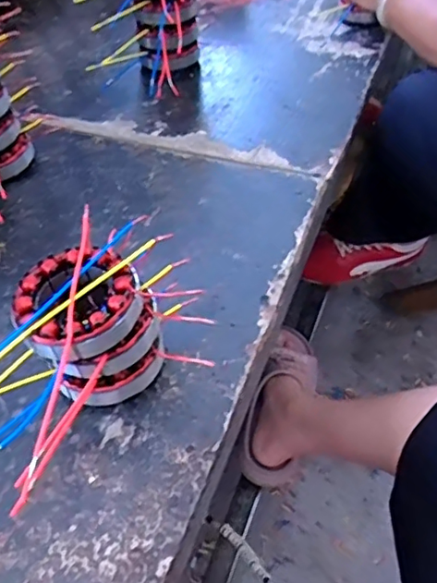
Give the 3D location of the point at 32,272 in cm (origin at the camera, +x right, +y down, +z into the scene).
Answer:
(-13.4, -1.4, 40.6)

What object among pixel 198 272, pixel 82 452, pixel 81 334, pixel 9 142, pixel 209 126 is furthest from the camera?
pixel 209 126

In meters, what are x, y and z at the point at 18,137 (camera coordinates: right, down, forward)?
(-0.223, -0.172, 0.620)

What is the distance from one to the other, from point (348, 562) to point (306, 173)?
1.953 feet

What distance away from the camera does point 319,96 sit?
2.327ft

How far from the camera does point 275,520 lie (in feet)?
2.959

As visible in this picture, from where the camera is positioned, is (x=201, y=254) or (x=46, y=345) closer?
(x=46, y=345)

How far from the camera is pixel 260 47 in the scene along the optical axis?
0.833 metres

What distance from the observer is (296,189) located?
591 millimetres

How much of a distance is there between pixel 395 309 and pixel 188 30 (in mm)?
670

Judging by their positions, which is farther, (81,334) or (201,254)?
(201,254)

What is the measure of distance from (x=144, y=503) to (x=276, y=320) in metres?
0.184

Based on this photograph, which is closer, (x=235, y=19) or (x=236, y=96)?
(x=236, y=96)

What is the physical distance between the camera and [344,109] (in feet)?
2.254

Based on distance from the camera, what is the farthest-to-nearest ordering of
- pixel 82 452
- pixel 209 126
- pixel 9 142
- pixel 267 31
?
1. pixel 267 31
2. pixel 209 126
3. pixel 9 142
4. pixel 82 452

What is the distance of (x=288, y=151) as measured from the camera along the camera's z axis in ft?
2.073

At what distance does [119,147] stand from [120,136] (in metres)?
0.021

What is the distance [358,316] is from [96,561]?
2.999ft

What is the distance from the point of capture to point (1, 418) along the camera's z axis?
43.3 centimetres

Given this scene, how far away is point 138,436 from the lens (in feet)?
1.350

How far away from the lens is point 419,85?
0.674 meters

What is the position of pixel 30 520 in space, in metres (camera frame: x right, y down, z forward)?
(-0.124, 0.151, 0.376)

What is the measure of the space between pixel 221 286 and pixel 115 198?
17.4cm
